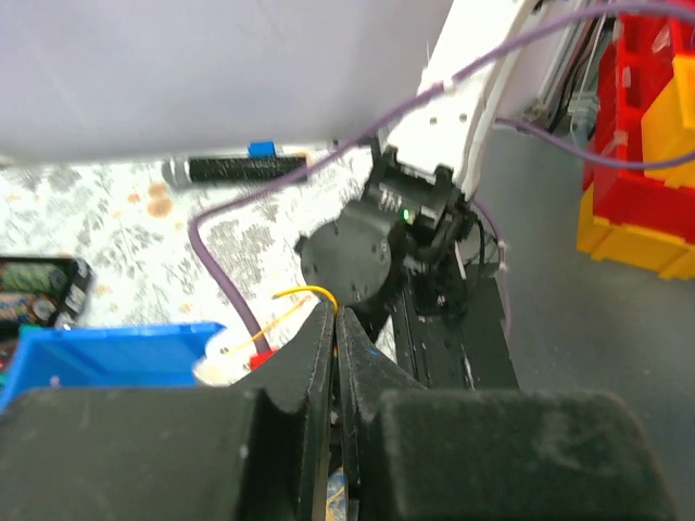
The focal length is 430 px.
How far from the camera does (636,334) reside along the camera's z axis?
0.54m

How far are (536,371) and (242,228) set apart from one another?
44.8 centimetres

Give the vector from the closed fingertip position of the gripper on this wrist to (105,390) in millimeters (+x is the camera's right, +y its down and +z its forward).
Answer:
(-17, -8, -115)

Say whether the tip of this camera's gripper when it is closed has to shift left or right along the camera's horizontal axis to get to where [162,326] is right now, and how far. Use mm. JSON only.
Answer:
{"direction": "left", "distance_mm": 181}

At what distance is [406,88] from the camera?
690mm

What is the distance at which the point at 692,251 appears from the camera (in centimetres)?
51.6

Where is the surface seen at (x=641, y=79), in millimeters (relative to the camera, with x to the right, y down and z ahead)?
(406, -248, 564)

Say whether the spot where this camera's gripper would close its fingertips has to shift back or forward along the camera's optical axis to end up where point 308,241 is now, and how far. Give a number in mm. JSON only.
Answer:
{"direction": "forward", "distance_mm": 119}

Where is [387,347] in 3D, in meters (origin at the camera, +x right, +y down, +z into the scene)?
(0.061, 0.105, 0.536)

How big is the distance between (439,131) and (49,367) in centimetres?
46.3

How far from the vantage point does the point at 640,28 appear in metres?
0.62

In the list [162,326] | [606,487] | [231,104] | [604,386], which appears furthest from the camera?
[231,104]

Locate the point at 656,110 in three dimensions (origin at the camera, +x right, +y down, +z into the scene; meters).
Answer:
(0.364, -0.177, 0.482)

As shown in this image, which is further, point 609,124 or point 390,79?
point 390,79

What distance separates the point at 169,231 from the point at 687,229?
27.02 inches

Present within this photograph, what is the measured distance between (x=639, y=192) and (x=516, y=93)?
337mm

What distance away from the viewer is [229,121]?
2.382ft

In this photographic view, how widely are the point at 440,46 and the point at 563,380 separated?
1.338 ft

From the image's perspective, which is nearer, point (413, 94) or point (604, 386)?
point (604, 386)

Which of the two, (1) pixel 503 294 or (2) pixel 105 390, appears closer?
(2) pixel 105 390

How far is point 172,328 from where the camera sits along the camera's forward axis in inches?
17.21

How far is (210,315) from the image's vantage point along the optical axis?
568 mm

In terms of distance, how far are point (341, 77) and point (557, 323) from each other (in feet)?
1.58

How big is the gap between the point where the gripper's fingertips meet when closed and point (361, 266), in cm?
11.0

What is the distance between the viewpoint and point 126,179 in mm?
710

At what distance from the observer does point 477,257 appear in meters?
0.60

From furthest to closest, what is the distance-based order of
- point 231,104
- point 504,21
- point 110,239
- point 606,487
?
point 231,104 > point 110,239 > point 504,21 > point 606,487
